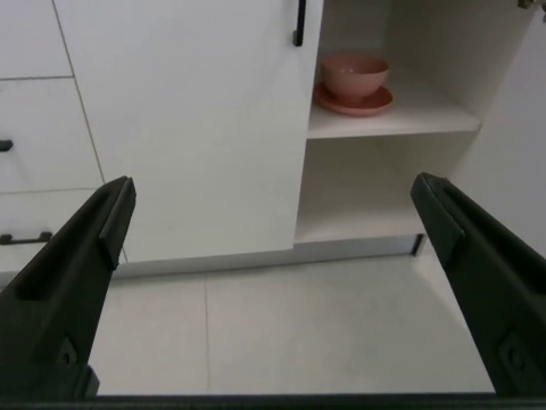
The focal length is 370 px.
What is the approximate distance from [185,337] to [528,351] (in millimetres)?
805

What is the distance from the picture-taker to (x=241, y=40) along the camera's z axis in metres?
0.587

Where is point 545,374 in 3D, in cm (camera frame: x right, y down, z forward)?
(5.3, 3.3, 7.5)

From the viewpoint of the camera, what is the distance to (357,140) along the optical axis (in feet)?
3.762

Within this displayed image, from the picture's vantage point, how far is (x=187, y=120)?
0.649 m

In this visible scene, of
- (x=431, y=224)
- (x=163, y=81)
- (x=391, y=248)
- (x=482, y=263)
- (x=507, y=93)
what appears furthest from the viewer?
(x=391, y=248)

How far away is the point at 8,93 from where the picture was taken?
572 mm

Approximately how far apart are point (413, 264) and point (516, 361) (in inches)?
38.57

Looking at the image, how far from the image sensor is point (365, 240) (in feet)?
3.238

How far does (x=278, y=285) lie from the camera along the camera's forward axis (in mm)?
922

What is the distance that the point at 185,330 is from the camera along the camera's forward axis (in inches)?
32.06

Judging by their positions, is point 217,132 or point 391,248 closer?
point 217,132

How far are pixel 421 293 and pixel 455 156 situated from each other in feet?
1.102

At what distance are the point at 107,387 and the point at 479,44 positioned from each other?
0.996 meters

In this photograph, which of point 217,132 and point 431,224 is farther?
point 217,132

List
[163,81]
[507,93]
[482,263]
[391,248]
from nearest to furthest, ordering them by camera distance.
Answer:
[482,263]
[163,81]
[507,93]
[391,248]

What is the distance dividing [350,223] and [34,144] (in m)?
0.697

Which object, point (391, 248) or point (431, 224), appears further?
point (391, 248)

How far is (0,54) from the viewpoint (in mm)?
537

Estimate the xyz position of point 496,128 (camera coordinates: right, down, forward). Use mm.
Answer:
(436, -150, 757)

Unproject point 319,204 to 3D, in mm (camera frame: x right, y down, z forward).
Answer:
(118, 0, 970)

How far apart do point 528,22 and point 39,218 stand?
968 mm

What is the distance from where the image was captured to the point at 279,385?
2.396 feet
